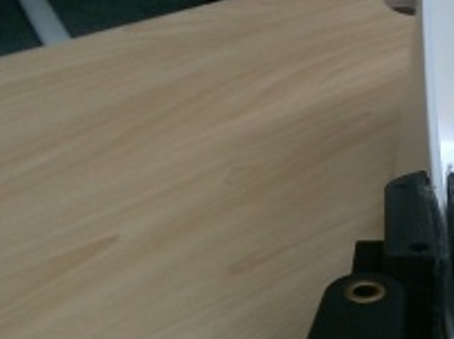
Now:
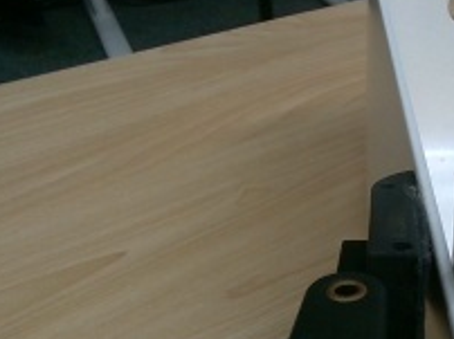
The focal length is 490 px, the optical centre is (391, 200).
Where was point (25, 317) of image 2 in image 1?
[24, 306]
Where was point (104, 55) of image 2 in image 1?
[34, 35]
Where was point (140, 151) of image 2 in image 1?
[118, 135]
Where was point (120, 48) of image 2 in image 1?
[52, 27]
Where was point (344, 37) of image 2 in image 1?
[312, 13]
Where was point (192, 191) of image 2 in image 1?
[178, 173]
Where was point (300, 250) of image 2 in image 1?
[294, 224]
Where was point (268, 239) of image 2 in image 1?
[261, 215]
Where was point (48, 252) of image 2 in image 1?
[37, 240]
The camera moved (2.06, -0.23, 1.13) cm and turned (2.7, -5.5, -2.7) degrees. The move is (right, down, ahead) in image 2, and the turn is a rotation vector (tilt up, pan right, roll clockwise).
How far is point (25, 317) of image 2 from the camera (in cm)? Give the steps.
Match in image 1: (24, 306)
Lens distortion: small
Corrected for the turn = (24, 306) rotated by (-2.7, 5.5, 2.7) degrees = (85, 307)
Disparity in x = 85 − 25 = 60 px
Pixels from centre = 85 − 391 = -306 px
Depth = (focal length × move right − pixels from centre × move ahead) ÷ disparity = (490 × 2.06 − (-306) × 1.13) ÷ 60 = (1009.4 − (-345.78)) ÷ 60 = 1355.18 ÷ 60 = 22.6 cm
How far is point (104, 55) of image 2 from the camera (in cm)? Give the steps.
Match in image 1: (34, 35)
Lens distortion: small
Corrected for the turn = (34, 35) rotated by (-2.7, 5.5, 2.7) degrees = (113, 55)
Disparity in x = 113 − 104 = 9 px, too small to triangulate
Depth ≈ 145.6 cm
